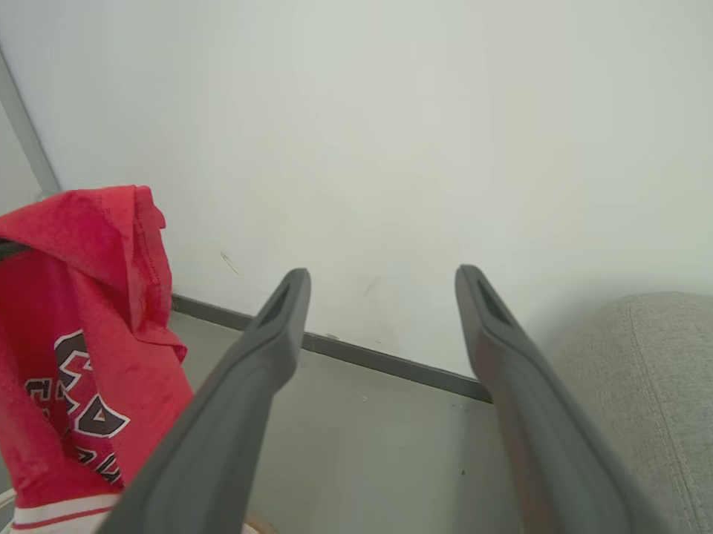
Prompt: Work out which of the spot at (373, 20) and the spot at (400, 448) is closer to the camera.
Response: spot at (373, 20)

Prompt: need distance the spot at (86, 99) to the spot at (336, 317)
Use centimetres. Digits only.
Response: 49.7

Prompt: I want to know how far the spot at (232, 61) is from the camera. Use centimetres. Digits only.
Response: 44.6

